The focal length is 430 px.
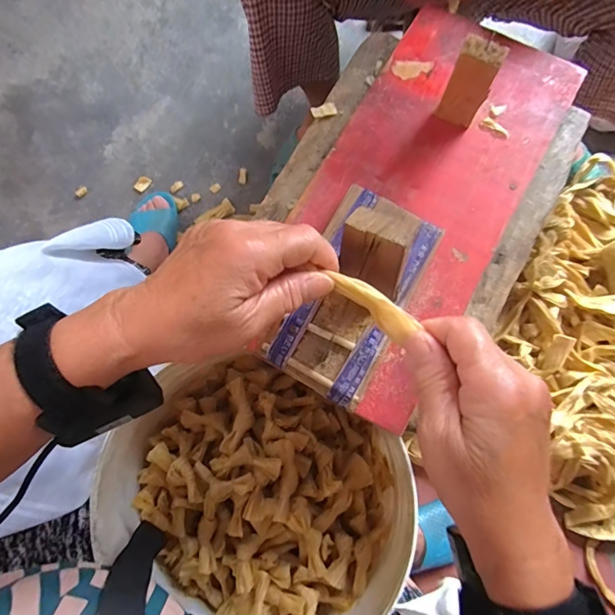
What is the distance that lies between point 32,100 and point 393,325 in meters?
1.065

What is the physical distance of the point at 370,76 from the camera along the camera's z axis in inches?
16.43

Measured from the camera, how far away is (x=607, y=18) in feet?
1.847

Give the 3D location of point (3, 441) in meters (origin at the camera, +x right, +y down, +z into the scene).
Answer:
(-0.165, 0.073, 0.233)

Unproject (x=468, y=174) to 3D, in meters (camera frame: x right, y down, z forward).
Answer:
(0.142, -0.118, 0.378)

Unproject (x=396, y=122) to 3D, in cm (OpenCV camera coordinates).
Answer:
(8.2, -17.1, 39.3)

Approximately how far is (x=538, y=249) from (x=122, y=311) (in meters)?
0.654

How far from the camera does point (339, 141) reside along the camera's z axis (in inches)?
15.29

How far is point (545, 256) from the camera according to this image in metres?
0.685

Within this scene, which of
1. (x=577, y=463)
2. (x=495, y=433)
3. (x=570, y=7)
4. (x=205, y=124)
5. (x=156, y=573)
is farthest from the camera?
(x=205, y=124)

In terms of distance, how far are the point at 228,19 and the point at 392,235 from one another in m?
0.952

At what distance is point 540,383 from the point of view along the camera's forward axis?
0.218 metres

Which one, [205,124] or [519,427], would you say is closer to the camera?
[519,427]

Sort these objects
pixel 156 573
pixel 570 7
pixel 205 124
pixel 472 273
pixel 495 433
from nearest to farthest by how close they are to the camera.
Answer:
1. pixel 495 433
2. pixel 472 273
3. pixel 156 573
4. pixel 570 7
5. pixel 205 124

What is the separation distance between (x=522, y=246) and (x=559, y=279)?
394mm

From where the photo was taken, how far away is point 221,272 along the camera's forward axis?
0.228 metres

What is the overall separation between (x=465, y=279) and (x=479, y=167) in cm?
10.8

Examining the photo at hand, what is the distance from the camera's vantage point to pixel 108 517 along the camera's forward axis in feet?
1.345

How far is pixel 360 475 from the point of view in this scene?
1.466 feet

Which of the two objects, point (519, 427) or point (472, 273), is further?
point (472, 273)

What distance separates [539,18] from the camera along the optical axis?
0.631 metres

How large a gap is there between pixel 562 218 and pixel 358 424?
517 mm

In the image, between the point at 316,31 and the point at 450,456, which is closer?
the point at 450,456
